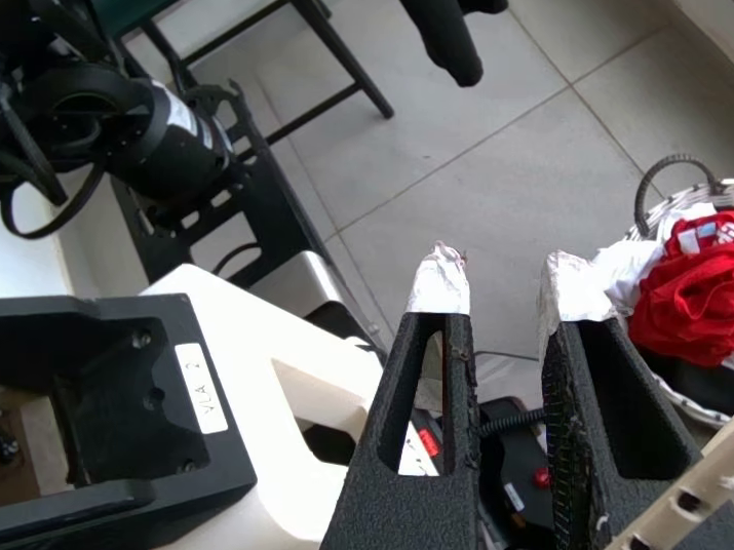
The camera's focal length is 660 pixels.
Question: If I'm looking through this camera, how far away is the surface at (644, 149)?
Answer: 1.30 metres

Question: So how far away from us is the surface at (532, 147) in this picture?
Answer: 1.41 metres

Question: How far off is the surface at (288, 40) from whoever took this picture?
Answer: 1.80 metres

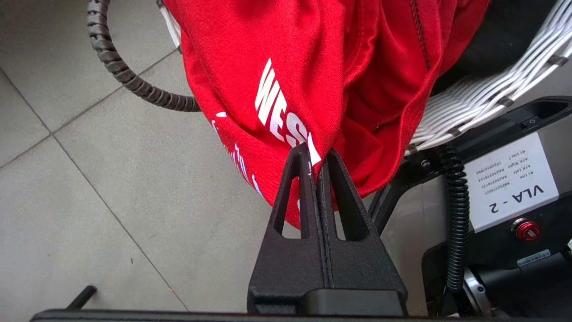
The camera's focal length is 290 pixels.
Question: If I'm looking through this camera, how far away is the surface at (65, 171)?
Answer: 0.68 metres

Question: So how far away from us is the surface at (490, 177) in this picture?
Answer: 0.33 metres

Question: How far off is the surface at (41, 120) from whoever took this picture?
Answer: 0.64 metres

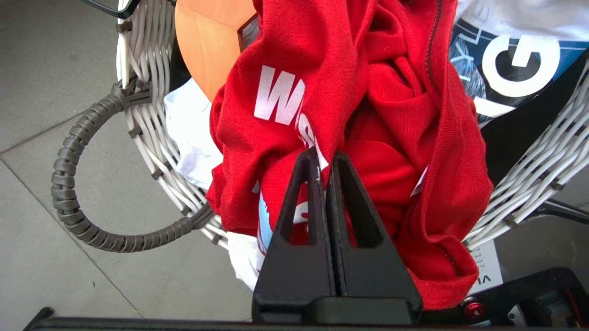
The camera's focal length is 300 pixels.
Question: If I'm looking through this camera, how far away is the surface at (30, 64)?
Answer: 0.53 metres

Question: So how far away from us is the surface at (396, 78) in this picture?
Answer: 0.14 metres

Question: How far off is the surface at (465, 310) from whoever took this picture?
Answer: 0.41 metres

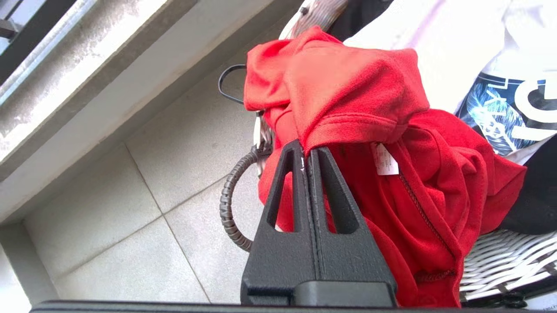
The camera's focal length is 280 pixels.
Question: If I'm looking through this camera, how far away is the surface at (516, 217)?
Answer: 0.27 metres

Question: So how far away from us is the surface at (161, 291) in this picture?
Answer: 0.87 metres

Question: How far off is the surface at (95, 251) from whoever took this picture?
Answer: 0.93 metres

